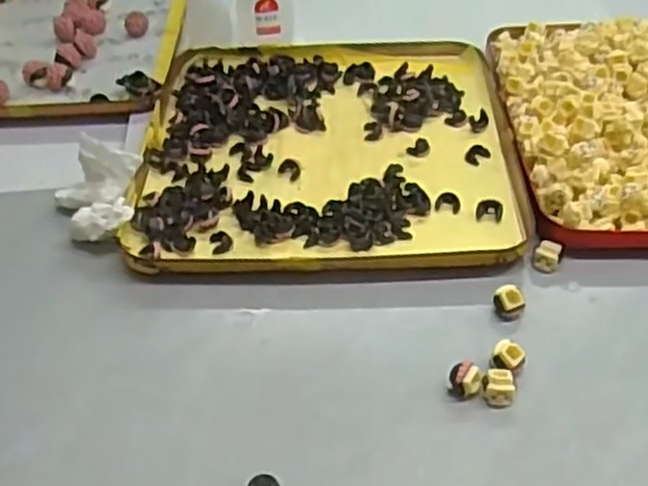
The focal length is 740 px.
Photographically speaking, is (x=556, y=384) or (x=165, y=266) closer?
(x=556, y=384)

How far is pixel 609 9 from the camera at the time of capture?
0.662m

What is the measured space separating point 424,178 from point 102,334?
22.1 centimetres

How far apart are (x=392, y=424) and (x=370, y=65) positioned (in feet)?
1.037

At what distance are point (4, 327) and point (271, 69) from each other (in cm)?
27.9

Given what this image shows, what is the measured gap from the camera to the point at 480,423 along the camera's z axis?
355 mm

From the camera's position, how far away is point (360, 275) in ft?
1.375

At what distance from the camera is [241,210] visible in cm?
45.8

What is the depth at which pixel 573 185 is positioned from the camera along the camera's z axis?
0.437 m

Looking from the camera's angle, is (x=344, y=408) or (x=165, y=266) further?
(x=165, y=266)

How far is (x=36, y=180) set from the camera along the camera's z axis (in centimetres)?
52.1

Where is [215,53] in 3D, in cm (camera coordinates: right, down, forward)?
(-8.7, -15.2, 59.5)

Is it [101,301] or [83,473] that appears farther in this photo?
[101,301]

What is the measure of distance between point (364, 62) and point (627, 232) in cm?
24.9

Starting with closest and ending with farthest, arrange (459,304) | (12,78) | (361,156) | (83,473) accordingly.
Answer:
(83,473) < (459,304) < (361,156) < (12,78)

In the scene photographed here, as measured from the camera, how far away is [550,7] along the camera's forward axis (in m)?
0.672

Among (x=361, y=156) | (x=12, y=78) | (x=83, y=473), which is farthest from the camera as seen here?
(x=12, y=78)

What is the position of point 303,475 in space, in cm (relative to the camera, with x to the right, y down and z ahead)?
(-0.9, 10.5, 33.6)

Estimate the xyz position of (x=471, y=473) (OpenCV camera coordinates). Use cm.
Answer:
(6.7, 10.4, 33.6)

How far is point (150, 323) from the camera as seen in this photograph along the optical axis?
15.90 inches

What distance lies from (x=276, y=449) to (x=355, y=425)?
0.039 metres

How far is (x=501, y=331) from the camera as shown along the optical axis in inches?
15.61

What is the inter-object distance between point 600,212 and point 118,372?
0.927ft
